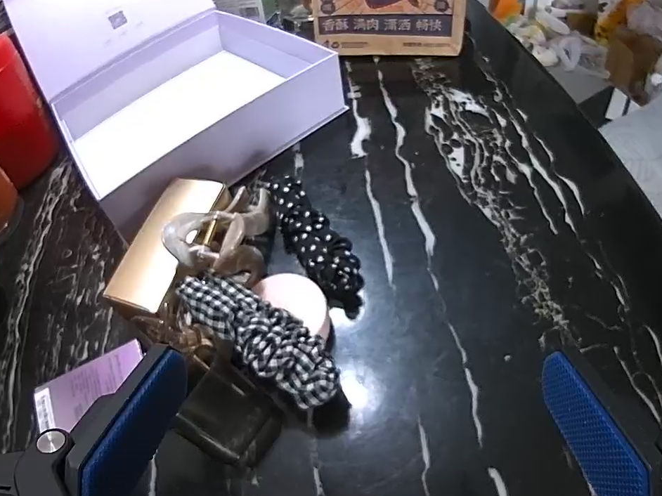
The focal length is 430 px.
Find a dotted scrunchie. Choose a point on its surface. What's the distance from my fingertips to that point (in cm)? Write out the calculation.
Where the fingertips would meet: pixel (369, 339), depth: about 12.9 cm
Dotted scrunchie: pixel (322, 246), depth: about 25.5 cm
Forward = object depth - fingertip depth = 25.5 - 12.9 = 12.6 cm
Right of the fingertips: about -2.7 cm
Down from the fingertips: about -2.1 cm
Straight-line distance = sqrt(forward^2 + right^2 + down^2) = sqrt(12.6^2 + (-2.7)^2 + (-2.1)^2) = 13.1 cm
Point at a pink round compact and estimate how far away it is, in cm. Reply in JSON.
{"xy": [297, 299], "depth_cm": 23.4}
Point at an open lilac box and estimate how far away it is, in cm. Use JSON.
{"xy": [178, 92], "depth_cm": 42.9}
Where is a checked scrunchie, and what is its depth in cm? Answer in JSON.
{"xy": [262, 338], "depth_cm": 18.7}
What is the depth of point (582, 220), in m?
0.28
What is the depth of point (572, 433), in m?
0.09
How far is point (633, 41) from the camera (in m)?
1.48
